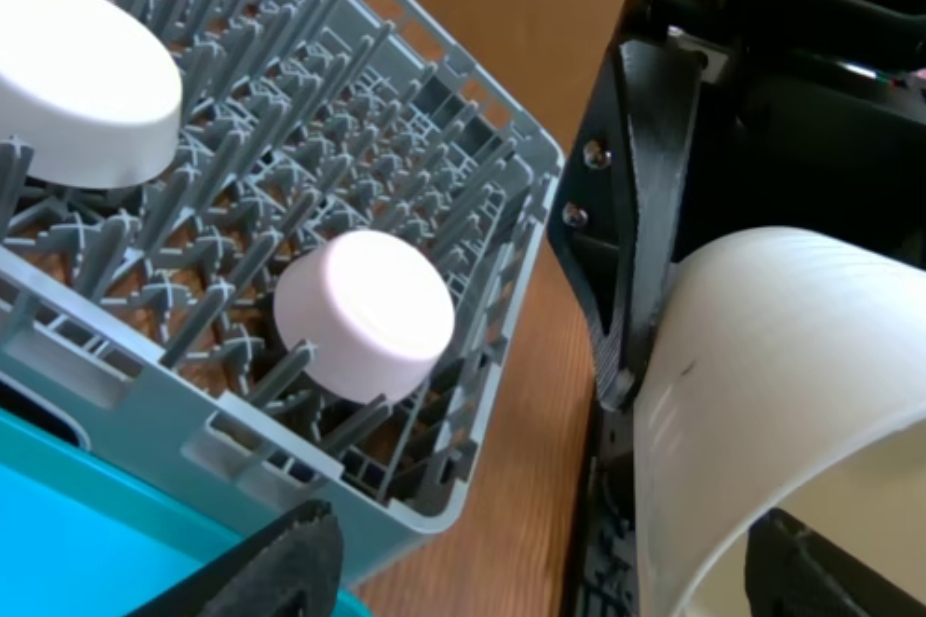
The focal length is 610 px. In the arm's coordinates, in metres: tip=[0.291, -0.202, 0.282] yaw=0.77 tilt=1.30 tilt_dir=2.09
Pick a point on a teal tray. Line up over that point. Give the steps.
Teal tray: at (73, 541)
Going straight down, the gripper lands at: (540, 530)
Offset right in the image: about -0.038 m
Offset up in the image: about 0.073 m
Image right, in the arm's axes = (cos(yaw), sin(yaw)) = (cos(0.77), sin(0.77)) = (0.718, 0.696)
Image up, in the arm's axes = (-sin(yaw), cos(yaw)) = (-0.696, 0.718)
Move = offset right * image right + offset up * image up = -0.038 * (0.718, 0.696) + 0.073 * (-0.696, 0.718) = (-0.078, 0.026) m
Target = tip + move = (0.291, -0.202) + (-0.078, 0.026) = (0.213, -0.176) m
Length of the move = sqrt((-0.078)^2 + 0.026^2) = 0.082 m
Lined up before moving (within 0.02 m)? 0.082 >= 0.02, so no
